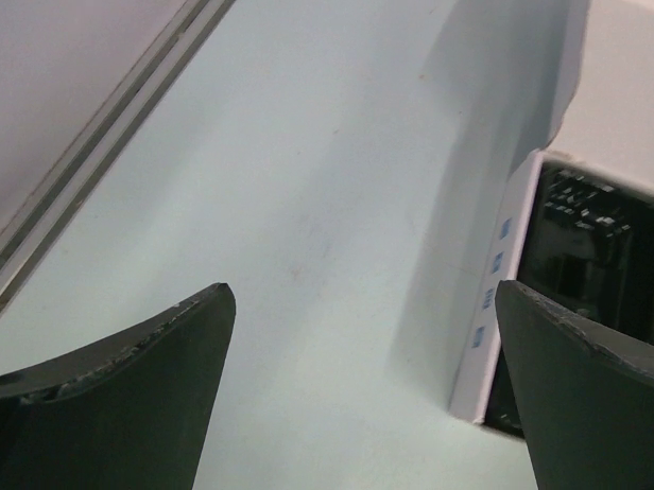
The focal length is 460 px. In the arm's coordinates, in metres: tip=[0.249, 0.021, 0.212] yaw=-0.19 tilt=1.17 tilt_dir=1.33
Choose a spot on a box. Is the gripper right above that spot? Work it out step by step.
Box: pixel (504, 267)
Where the gripper would land: (335, 340)
Gap right in the image: about 0.117 m
Gap up in the image: about 0.047 m
Image right, in the arm's axes = (cos(yaw), sin(yaw)) = (cos(-0.19), sin(-0.19)) = (0.982, -0.189)
Image up, in the arm's axes = (-sin(yaw), cos(yaw)) = (0.189, 0.982)
Move = gap right * image right + gap up * image up = 0.117 * (0.982, -0.189) + 0.047 * (0.189, 0.982) = (0.124, 0.024) m
Goal = tip + move = (0.249, 0.021) + (0.124, 0.024) = (0.373, 0.045) m
Length of the move = sqrt(0.124^2 + 0.024^2) = 0.126 m
Lined up (within 0.02 m)? 0.126 >= 0.02, so no
